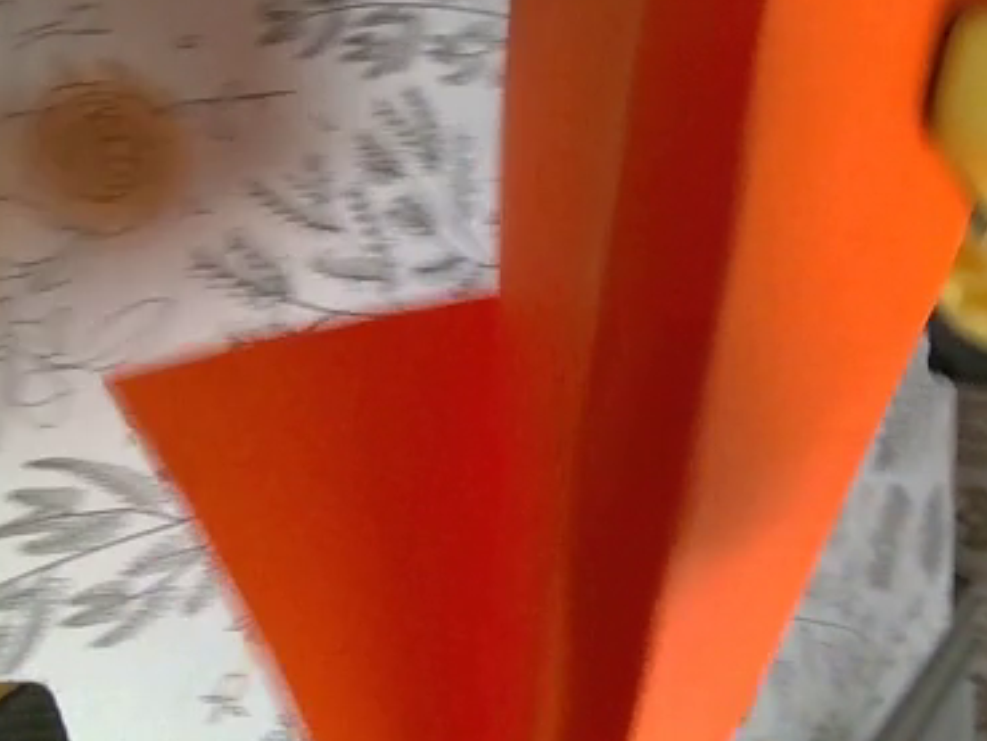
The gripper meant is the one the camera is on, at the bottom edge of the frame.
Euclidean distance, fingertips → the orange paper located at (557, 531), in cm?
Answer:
Estimated at 1.8 cm.
